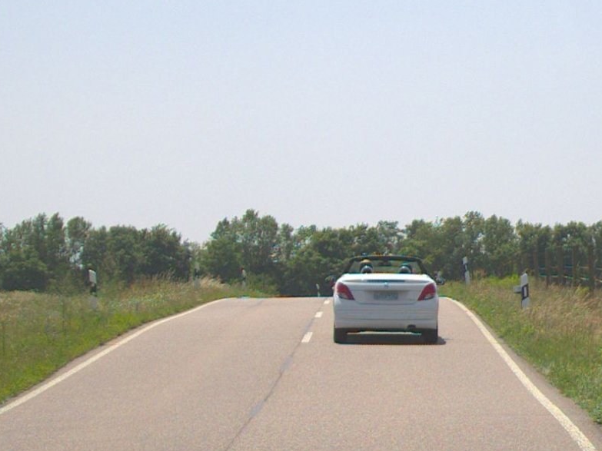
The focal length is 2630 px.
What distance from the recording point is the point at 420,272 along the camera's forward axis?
4110 centimetres

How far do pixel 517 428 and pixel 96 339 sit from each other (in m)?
17.0

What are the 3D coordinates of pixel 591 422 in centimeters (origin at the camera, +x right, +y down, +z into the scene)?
(255, 172, 2306)

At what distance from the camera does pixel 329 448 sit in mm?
20583

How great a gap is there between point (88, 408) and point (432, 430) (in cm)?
598

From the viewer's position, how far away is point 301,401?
27.1m

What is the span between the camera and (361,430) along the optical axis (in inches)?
878

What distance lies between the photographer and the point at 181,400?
92.1 feet

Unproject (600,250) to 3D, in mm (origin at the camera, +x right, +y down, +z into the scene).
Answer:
(7063, 594, 61879)

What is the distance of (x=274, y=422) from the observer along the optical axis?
2343 cm

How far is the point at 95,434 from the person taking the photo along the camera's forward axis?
76.5 ft

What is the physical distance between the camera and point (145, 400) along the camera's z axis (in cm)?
2817

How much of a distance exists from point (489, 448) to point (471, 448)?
15 cm

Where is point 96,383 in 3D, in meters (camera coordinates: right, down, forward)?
(-2.43, 1.87, 31.56)

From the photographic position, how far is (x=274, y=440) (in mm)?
21354
